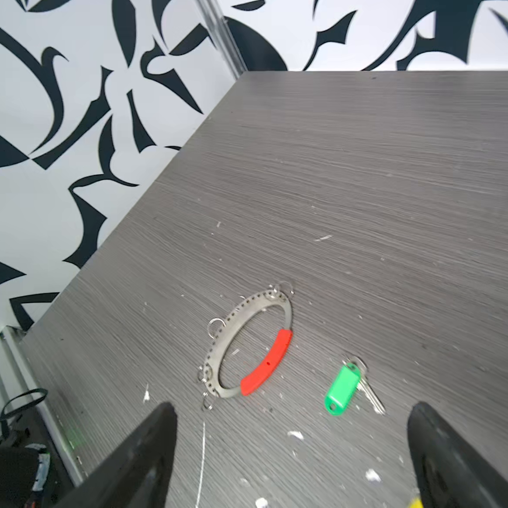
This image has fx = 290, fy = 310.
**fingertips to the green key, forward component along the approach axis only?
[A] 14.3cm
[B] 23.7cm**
[A] 14.3cm

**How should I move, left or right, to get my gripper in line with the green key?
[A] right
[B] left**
[A] right

